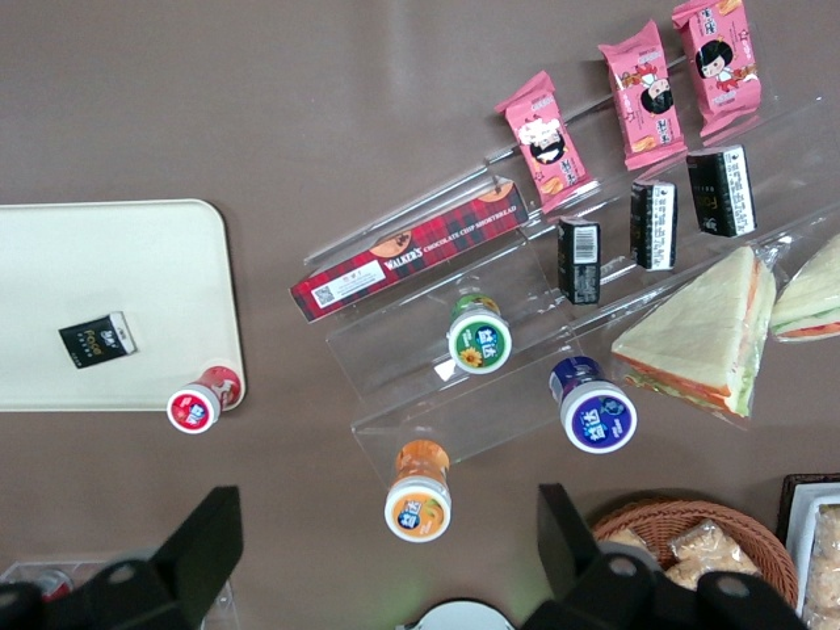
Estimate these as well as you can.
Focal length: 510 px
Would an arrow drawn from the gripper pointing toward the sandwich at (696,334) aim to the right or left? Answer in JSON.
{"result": "right"}

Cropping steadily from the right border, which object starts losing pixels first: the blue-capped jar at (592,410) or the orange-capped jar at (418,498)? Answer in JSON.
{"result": "the blue-capped jar"}

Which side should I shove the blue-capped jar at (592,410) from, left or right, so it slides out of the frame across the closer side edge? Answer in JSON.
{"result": "left"}

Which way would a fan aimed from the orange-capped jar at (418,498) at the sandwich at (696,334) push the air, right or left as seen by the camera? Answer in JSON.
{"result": "right"}

